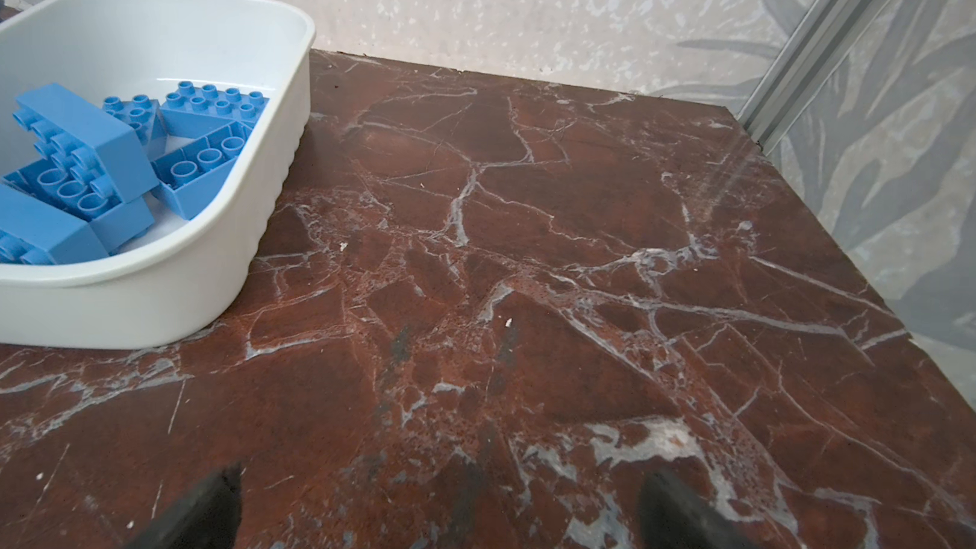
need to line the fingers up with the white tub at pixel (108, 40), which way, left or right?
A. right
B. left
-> B
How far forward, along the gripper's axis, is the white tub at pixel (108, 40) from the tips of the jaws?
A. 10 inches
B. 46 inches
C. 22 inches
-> A
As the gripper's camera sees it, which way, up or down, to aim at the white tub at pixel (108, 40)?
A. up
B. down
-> A
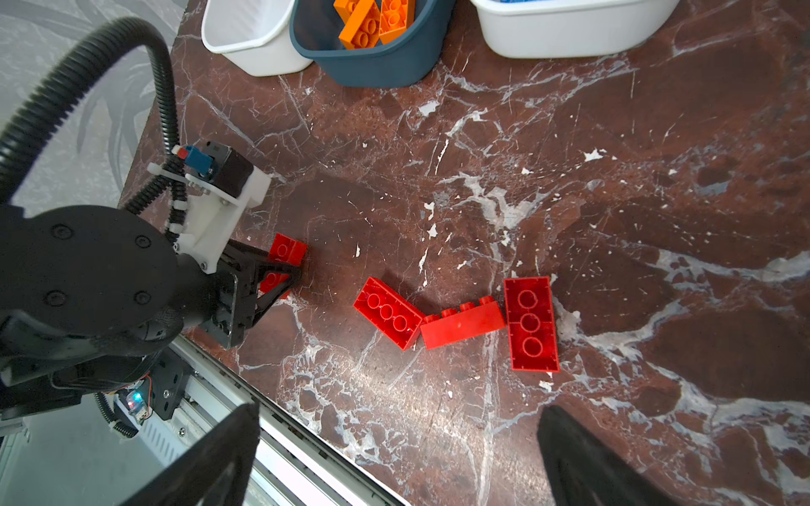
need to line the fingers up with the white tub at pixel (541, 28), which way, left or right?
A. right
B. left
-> A
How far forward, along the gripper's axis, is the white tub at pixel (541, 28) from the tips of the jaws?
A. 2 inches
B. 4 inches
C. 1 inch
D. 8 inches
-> D
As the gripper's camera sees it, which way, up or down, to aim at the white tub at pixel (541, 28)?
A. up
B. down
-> A
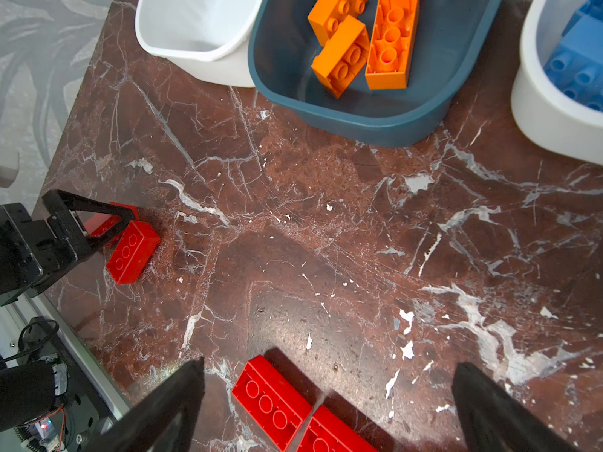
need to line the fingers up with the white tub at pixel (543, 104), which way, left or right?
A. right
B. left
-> A
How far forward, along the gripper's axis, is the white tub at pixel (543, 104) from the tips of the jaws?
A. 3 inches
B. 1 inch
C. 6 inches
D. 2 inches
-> A
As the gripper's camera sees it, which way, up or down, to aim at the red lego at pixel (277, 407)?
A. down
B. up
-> A
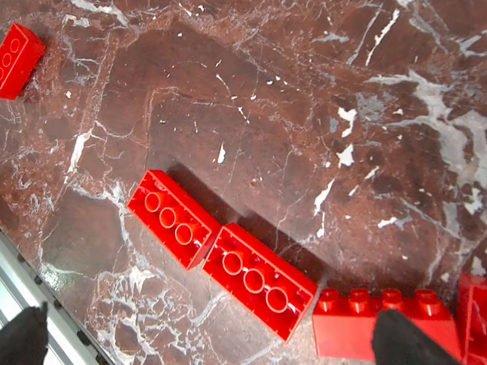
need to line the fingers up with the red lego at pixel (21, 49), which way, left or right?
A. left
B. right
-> A
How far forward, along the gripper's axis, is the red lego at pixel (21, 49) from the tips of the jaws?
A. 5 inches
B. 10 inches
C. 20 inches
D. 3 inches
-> B
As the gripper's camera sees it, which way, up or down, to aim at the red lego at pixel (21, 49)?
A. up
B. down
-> A
